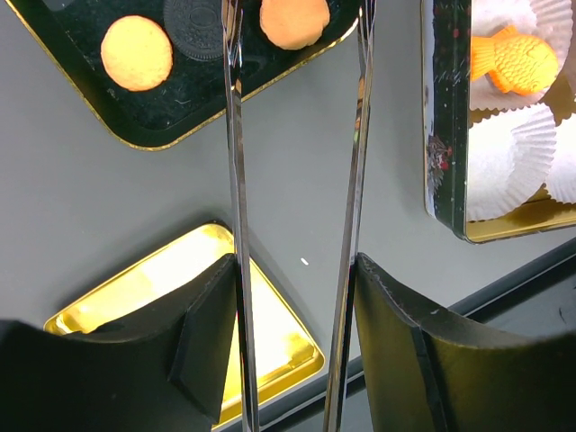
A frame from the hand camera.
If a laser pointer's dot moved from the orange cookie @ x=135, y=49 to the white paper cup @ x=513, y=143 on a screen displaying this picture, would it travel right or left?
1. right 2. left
1.

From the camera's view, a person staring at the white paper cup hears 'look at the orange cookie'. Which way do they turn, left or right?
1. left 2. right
1.

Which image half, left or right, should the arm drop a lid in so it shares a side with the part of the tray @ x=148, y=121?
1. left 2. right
1.

